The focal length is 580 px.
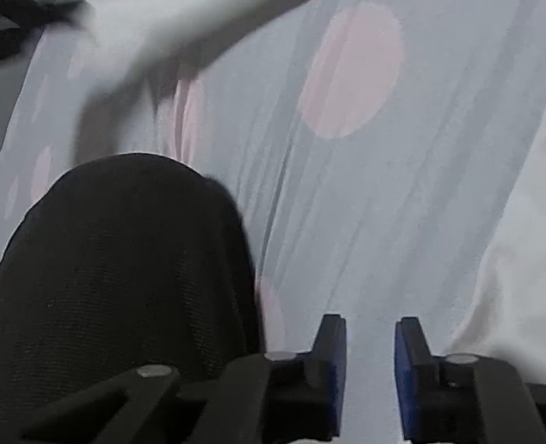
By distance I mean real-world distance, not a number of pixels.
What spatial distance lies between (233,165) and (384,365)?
15.9 centimetres

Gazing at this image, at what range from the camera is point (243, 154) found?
0.33 meters

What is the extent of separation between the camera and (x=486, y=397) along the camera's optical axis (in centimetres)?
7.7

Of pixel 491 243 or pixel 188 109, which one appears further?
pixel 188 109

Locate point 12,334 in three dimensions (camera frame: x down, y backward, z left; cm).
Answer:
(5.4, -26.1, 12.8)

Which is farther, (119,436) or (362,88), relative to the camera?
(362,88)

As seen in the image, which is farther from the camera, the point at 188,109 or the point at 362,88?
the point at 188,109

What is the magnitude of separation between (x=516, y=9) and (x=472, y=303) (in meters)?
0.11

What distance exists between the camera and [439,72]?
0.22m

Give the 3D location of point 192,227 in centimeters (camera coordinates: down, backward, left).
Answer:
(0.3, -30.4, 4.2)

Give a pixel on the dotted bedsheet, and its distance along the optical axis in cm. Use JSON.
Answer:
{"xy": [443, 168], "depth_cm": 21.3}

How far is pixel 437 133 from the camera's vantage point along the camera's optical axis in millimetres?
218

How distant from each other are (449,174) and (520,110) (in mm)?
36

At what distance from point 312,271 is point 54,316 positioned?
126 mm

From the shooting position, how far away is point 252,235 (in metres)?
0.31

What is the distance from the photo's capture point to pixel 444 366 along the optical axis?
0.09m

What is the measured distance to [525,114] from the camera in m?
0.19

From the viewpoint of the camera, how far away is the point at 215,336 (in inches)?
10.79
